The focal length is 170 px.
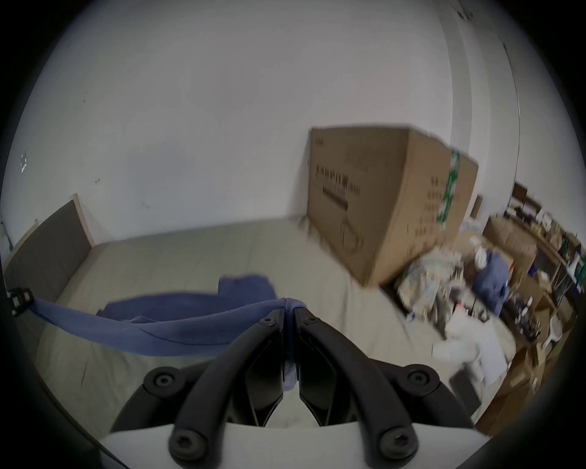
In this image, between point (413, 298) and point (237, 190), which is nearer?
point (413, 298)

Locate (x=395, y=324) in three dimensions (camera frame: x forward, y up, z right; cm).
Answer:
(38.9, -24.9, 28.4)

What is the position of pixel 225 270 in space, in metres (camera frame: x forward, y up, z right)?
(0.571, -0.125, -0.239)

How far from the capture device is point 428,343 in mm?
317

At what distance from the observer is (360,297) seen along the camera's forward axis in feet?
1.58

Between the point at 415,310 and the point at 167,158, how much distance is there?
1153mm

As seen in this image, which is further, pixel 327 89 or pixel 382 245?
pixel 327 89

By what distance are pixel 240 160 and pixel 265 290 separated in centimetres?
60.6

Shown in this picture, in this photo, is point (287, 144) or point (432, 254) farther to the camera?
point (287, 144)

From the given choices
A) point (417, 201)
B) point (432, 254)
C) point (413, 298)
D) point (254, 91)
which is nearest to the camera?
point (417, 201)

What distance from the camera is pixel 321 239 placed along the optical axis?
0.77 metres

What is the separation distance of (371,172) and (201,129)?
72.8 cm

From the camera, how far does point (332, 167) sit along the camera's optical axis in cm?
63.3

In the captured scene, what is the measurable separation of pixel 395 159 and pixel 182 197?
2.978ft

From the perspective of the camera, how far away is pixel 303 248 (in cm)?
70.8

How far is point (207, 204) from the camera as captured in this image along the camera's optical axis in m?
0.82

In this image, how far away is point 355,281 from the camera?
21.47 inches

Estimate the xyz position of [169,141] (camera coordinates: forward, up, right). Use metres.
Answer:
(0.601, 0.437, -0.581)

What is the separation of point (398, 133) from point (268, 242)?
0.61 m

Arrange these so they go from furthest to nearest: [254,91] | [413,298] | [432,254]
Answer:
[254,91] > [432,254] > [413,298]

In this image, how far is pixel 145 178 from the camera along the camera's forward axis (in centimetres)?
64.1

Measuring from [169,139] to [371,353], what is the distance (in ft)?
3.58

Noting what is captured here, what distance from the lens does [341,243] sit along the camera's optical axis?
64.4 cm
